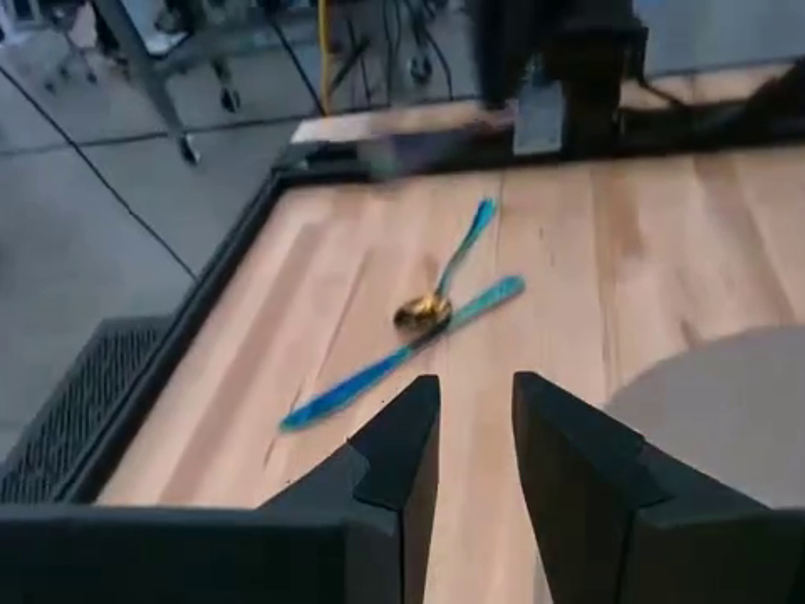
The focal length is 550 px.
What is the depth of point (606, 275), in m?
0.457
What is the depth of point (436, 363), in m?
0.427
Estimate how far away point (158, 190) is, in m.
2.712
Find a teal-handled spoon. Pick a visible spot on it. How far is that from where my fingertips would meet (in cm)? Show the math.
Where the fingertips would meet: pixel (479, 402), depth ≈ 11.0 cm
Teal-handled spoon: pixel (344, 393), depth ≈ 42.2 cm
Ahead = object depth - fingertip depth = 42.2 - 11.0 = 31.2 cm
Right of the fingertips ≈ -7.5 cm
Down from the fingertips ≈ 4.8 cm
Straight-line distance = √(ahead² + right² + down²) = √(31.2² + (-7.5)² + 4.8²) = 32.4 cm
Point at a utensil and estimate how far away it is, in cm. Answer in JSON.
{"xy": [421, 316], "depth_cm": 45.4}
